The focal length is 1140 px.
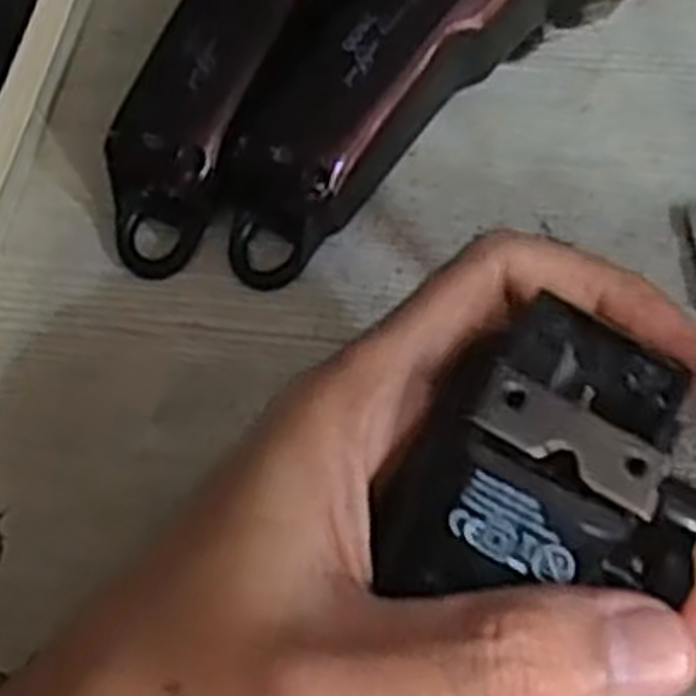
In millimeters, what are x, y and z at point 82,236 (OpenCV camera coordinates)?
(-80, -34, 348)

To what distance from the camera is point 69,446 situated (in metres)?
0.31

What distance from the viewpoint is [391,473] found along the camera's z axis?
222 millimetres

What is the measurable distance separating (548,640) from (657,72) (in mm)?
213

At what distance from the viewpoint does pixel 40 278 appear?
0.34 m

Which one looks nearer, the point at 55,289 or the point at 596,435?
the point at 596,435

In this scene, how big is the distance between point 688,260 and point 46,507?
18.6 centimetres

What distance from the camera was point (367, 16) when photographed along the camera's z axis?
1.035ft

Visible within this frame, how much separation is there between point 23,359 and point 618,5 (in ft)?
0.70

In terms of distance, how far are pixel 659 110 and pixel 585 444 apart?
0.558 feet

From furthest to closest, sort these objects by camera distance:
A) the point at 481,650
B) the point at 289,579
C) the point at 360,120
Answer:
the point at 360,120 > the point at 289,579 > the point at 481,650

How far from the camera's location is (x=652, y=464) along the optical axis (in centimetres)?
20.4

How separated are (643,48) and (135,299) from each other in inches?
6.88

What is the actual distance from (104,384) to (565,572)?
15.8 cm

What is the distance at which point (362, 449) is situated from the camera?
0.22 meters

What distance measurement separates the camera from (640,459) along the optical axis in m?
0.20

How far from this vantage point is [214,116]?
1.037 feet

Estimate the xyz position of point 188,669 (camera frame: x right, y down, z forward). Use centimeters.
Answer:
(-2.8, 5.7, 20.8)

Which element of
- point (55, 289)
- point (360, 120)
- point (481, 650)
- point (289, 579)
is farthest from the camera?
point (55, 289)

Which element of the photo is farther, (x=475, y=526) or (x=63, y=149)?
(x=63, y=149)

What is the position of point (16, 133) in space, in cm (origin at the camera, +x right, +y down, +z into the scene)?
(-10.1, -6.6, 35.2)

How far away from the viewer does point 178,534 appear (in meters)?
0.23

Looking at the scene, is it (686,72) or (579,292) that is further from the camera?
(686,72)
